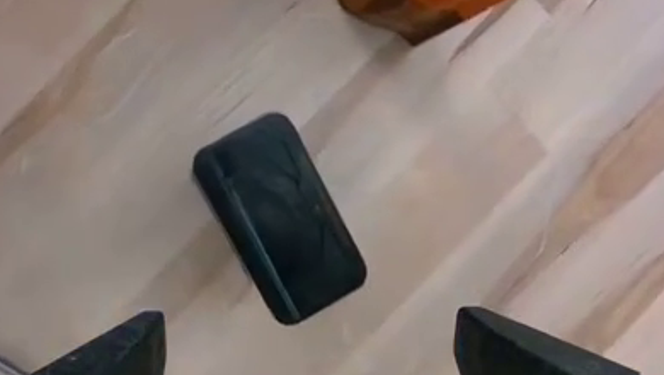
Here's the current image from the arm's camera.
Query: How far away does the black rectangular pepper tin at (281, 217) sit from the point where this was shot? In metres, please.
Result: Roughly 0.158 metres.
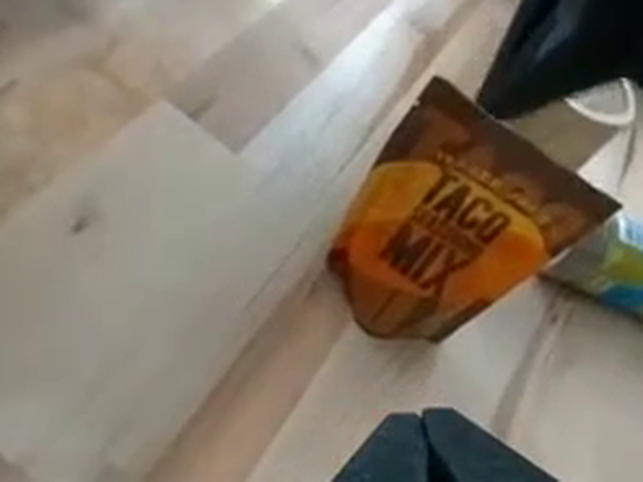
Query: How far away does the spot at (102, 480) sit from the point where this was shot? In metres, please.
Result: Roughly 0.282 metres.
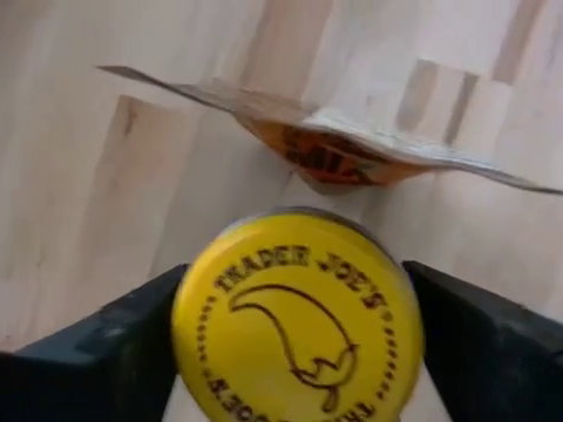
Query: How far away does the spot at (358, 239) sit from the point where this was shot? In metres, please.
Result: Roughly 0.070 metres.
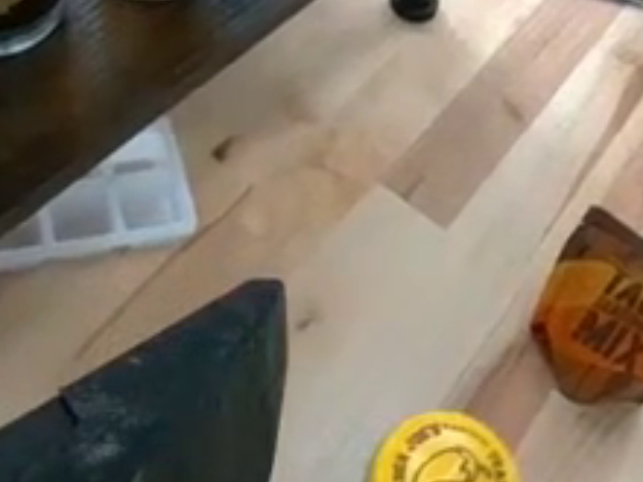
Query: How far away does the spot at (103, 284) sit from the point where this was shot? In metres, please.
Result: Roughly 0.441 metres.
